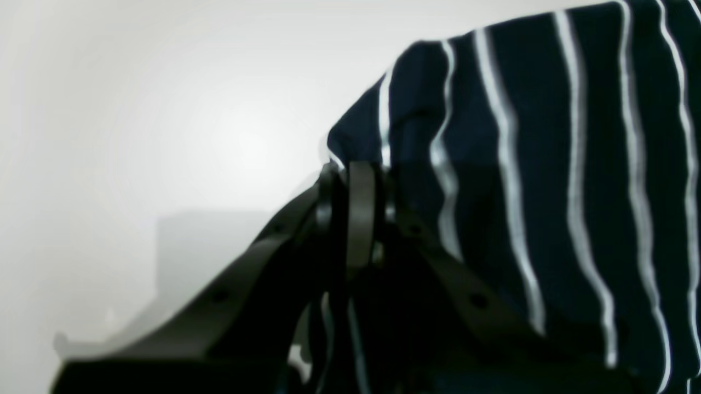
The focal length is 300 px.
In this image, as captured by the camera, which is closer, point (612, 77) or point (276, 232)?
point (276, 232)

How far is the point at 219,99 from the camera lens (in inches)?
4.93

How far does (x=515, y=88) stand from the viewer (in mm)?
131

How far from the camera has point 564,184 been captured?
13.4cm

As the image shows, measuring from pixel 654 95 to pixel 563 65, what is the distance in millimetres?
47

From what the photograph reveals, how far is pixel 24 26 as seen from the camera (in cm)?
11.9

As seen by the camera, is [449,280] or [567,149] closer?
[449,280]

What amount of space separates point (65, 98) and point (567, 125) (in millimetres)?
218

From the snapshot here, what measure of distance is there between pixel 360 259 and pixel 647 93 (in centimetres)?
15.4

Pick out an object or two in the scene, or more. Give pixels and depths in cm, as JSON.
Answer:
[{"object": "T-shirt", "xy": [547, 164], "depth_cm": 13.3}]

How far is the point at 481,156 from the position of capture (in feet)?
0.43

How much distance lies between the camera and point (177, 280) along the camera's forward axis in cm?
13.2

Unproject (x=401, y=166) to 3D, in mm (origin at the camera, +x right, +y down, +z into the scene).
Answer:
(19, -14, 126)

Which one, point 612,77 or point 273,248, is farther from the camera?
point 612,77

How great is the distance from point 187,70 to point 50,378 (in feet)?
0.51

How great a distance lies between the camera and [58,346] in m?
0.13

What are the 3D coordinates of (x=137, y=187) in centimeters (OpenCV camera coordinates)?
(-9.4, -0.5, 12.7)

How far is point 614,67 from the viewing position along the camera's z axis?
0.437ft
